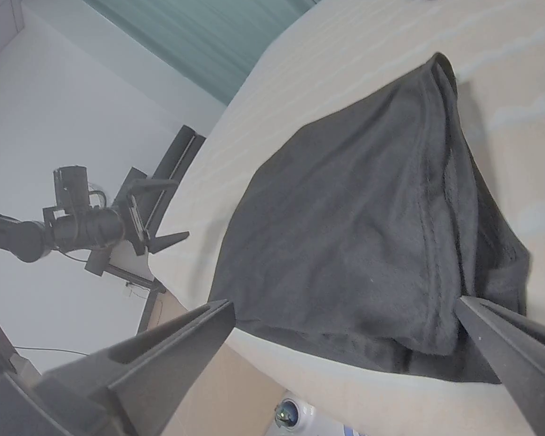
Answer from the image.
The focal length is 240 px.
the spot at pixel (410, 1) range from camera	25.6cm
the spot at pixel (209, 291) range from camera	35.6cm
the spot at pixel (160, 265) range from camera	73.0cm
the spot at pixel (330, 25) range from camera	52.5cm
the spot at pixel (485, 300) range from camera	6.7cm
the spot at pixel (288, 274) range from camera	20.4cm
